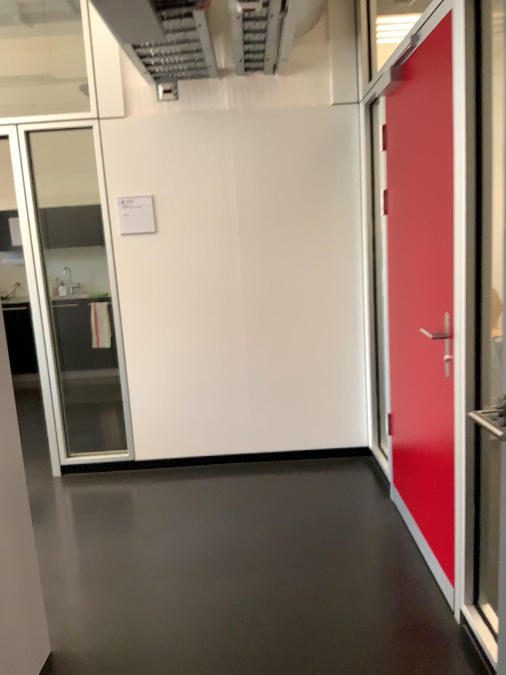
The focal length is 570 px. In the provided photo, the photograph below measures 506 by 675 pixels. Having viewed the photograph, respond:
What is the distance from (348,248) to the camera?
3410mm

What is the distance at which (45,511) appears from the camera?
10.3 feet

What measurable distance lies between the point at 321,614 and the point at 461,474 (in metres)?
0.76

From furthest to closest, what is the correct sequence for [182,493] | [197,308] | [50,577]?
[197,308] → [182,493] → [50,577]

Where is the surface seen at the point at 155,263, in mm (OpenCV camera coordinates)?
(-593, -432, 3404)

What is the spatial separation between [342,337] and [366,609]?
67.1 inches

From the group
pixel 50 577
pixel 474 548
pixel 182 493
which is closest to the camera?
pixel 474 548

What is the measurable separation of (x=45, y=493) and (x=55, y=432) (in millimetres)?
379

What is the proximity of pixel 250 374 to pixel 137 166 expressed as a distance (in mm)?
1414

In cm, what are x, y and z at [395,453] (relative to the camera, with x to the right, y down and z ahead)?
(70, 58, 280)

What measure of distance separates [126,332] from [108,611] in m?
1.66

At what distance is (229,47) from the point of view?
3180mm

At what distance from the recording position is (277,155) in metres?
3.31

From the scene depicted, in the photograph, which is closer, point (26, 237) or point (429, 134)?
point (429, 134)

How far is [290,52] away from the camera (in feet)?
10.5

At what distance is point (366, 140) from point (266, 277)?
3.18 feet

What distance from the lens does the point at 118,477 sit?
3525mm

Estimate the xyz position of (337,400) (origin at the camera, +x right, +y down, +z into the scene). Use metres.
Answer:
(0.52, 0.41, 3.56)

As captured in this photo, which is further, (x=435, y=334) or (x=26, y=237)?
(x=26, y=237)

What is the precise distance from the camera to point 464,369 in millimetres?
1875

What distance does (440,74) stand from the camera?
187 cm

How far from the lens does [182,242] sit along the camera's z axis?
3.38 metres

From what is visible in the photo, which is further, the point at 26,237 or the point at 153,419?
the point at 153,419
